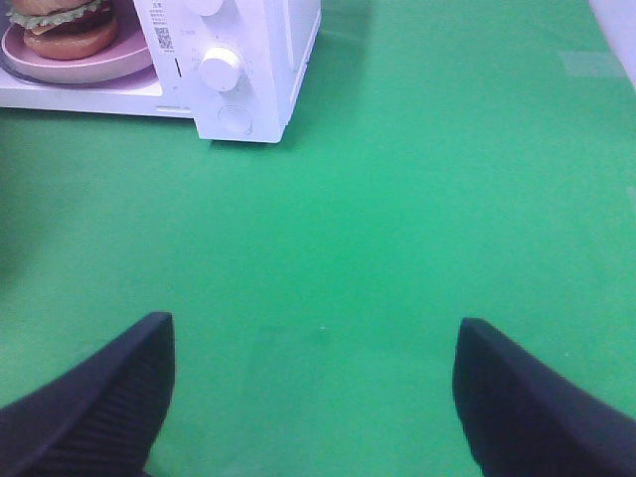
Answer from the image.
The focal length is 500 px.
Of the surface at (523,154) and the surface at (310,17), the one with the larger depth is the surface at (310,17).
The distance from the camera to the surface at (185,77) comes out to 478 millimeters.
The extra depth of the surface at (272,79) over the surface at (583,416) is 393 millimeters.
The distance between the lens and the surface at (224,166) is 526 millimeters.
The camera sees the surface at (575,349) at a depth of 379 millimeters.
